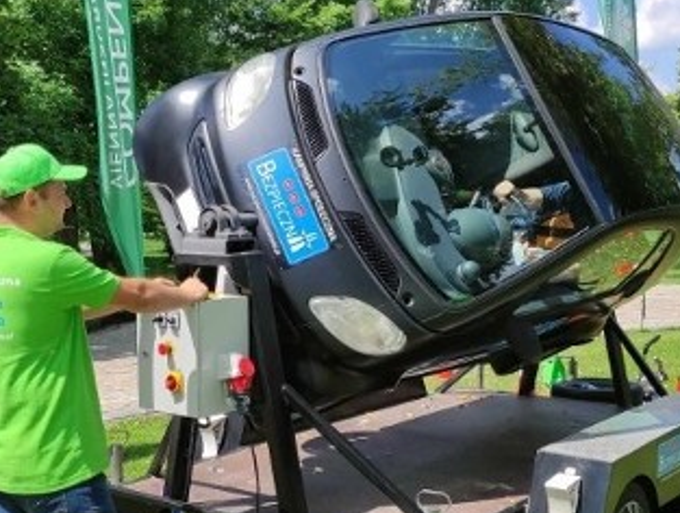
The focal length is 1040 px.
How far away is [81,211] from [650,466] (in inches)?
640

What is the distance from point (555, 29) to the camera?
498cm

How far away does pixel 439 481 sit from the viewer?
5.05 meters

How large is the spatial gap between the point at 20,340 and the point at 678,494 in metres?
3.37

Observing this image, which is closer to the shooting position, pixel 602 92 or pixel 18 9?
pixel 602 92

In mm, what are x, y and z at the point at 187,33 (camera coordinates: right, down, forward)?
(-3241, -4737, 22381)

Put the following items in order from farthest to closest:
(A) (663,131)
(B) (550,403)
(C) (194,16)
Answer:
(C) (194,16), (B) (550,403), (A) (663,131)

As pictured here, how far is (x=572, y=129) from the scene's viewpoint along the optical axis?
463 centimetres

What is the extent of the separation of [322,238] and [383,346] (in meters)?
0.58

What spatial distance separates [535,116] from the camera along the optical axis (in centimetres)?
459

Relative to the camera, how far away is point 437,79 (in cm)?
459

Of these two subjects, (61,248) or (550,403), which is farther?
(550,403)

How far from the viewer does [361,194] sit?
4.38m

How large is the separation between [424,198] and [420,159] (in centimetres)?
17

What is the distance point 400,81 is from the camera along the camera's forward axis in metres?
4.56

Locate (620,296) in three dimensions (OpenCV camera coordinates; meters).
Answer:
(1.54, 0.22, 5.70)

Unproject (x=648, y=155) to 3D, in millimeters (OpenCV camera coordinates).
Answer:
(1494, -487, 5039)

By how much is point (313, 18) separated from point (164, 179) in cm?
2188

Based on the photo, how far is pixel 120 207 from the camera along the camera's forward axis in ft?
28.3

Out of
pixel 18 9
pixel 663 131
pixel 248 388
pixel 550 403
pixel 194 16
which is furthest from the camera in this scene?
pixel 194 16

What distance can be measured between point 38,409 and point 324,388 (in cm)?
160

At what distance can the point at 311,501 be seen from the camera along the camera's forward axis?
475cm
